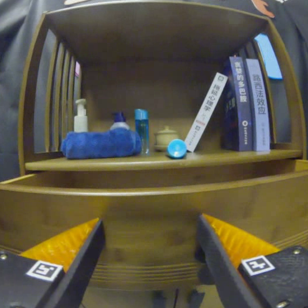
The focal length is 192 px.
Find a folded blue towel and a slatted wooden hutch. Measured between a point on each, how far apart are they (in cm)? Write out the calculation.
Folded blue towel: at (100, 144), depth: about 38.7 cm
Slatted wooden hutch: at (51, 94), depth: about 38.8 cm
Gap in the image plane: about 18.2 cm
Depth gap = 38.8 - 38.7 = 0.1 cm
Distance = sqrt(gap in the image plane^2 + depth gap^2) = sqrt(18.2^2 + 0.1^2) = 18.2 cm
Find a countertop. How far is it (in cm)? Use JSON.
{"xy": [238, 156], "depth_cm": 31.8}
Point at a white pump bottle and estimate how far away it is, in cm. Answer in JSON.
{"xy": [80, 116], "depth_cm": 53.8}
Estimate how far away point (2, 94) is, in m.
0.54
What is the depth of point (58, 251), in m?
0.09
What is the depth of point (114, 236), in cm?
14.8
